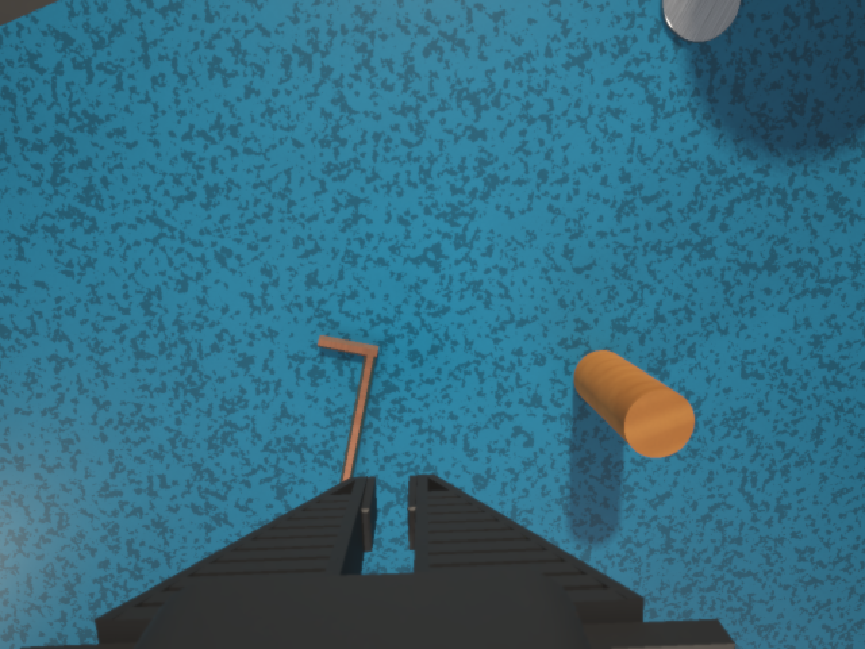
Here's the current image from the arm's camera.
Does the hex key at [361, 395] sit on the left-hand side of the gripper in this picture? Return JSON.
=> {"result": true}
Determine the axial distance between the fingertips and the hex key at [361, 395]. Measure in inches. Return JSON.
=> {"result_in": 1.8}
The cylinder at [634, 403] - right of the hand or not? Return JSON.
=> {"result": true}
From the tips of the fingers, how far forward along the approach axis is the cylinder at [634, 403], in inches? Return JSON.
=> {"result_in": 0.3}
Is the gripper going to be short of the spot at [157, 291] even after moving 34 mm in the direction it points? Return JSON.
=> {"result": true}
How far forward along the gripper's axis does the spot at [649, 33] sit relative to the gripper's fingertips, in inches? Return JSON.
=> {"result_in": 2.1}
